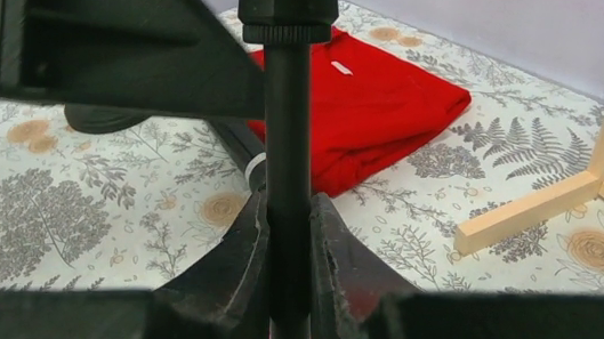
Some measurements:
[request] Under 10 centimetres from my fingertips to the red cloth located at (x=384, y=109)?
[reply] No
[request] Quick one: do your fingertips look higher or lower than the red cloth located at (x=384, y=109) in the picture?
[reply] Lower
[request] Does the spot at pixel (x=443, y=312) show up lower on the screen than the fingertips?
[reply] Yes
